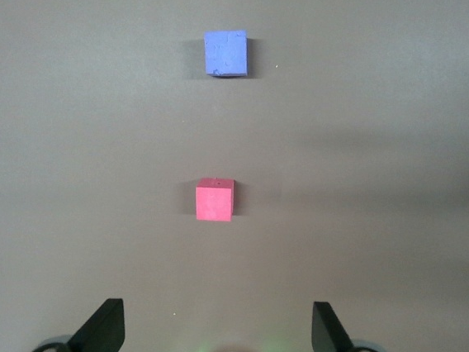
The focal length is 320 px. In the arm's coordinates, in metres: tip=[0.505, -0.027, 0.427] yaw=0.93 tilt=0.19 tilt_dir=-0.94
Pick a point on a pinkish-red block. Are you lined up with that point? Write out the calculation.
Pinkish-red block: at (215, 192)
Spot straight below the gripper: (246, 169)
Gap right in the image ≈ -0.050 m
Gap up in the image ≈ -0.028 m
Image right, in the arm's axes = (cos(yaw), sin(yaw)) = (cos(0.93), sin(0.93)) = (0.598, 0.802)
Image up, in the arm's axes = (-sin(yaw), cos(yaw)) = (-0.802, 0.598)
Move = gap right × image right + gap up × image up = -0.050 × (0.598, 0.802) + (-0.028) × (-0.802, 0.598) = (-0.007, -0.057) m
New position = tip + move = (0.505, -0.027) + (-0.007, -0.057) = (0.498, -0.084) m
Distance to move = √((-0.007)² + (-0.057)²) = 0.057 m
Lined up (within 0.02 m)? 0.057 ≥ 0.02, so no
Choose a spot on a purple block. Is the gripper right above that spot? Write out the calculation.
Purple block: at (225, 46)
Spot straight below the gripper: (246, 169)
Gap right in the image ≈ -0.026 m
Gap up in the image ≈ 0.195 m
Image right, in the arm's axes = (cos(yaw), sin(yaw)) = (cos(0.93), sin(0.93)) = (0.598, 0.802)
Image up, in the arm's axes = (-sin(yaw), cos(yaw)) = (-0.802, 0.598)
Move = gap right × image right + gap up × image up = -0.026 × (0.598, 0.802) + 0.195 × (-0.802, 0.598) = (-0.172, 0.096) m
New position = tip + move = (0.505, -0.027) + (-0.172, 0.096) = (0.333, 0.069) m
Distance to move = √((-0.172)² + 0.096²) = 0.197 m
Lined up (within 0.02 m)? 0.197 ≥ 0.02, so no
